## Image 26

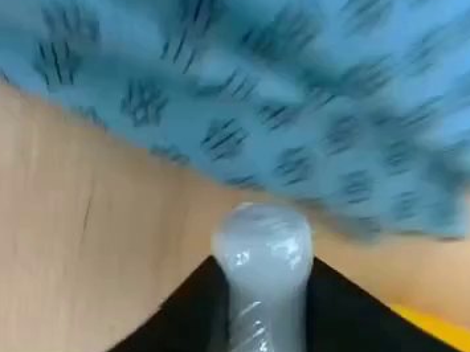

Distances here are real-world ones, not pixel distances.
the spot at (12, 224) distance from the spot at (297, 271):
8.3 centimetres.
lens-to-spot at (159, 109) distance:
10.5 centimetres.
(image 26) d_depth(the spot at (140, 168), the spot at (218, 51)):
4.1 centimetres.
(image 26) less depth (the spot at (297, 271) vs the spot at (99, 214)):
The spot at (297, 271).
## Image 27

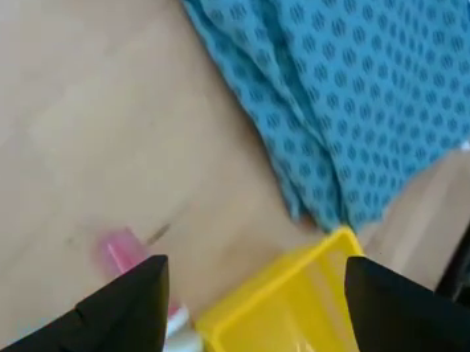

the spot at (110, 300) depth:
7.7 centimetres.
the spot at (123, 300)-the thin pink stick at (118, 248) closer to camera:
The spot at (123, 300).
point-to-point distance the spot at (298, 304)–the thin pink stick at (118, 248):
15.0 centimetres.
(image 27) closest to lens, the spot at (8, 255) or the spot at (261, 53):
The spot at (8, 255).
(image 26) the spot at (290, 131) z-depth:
11.4 centimetres.
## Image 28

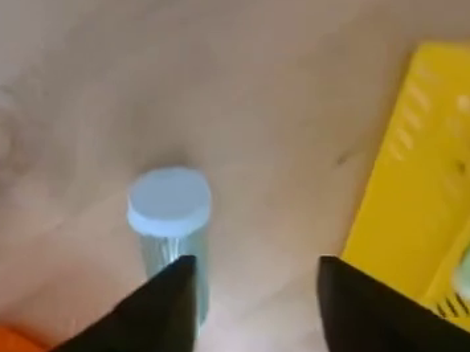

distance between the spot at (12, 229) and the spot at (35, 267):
2.3 centimetres.
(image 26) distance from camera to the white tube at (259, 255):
9.0 centimetres.
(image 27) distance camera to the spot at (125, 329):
7.0 centimetres.
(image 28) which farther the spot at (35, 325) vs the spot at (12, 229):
The spot at (35, 325).
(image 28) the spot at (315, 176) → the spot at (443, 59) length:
6.9 centimetres.
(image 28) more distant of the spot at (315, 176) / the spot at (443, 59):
The spot at (315, 176).
